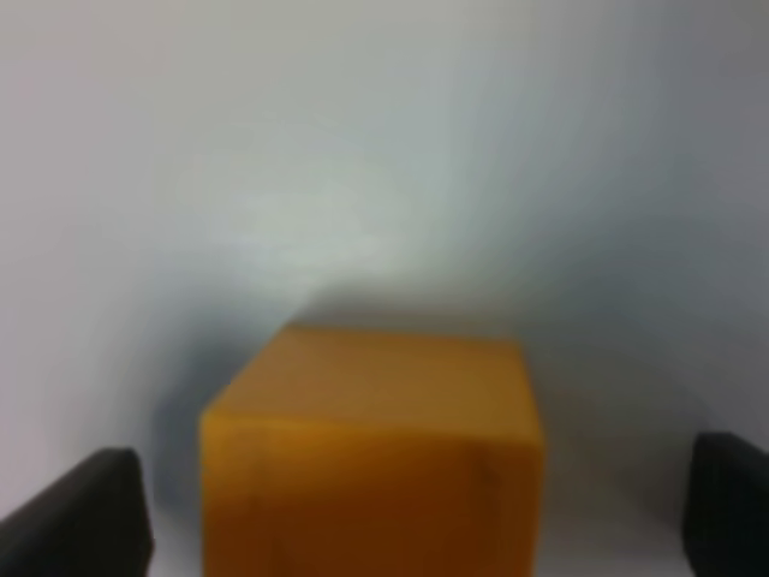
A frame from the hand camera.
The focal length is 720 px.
<question>gap between jaw tips and the orange cube at 374,445, in cm? Roughly is fine. Answer in JSON.</question>
<answer>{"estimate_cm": 4}</answer>
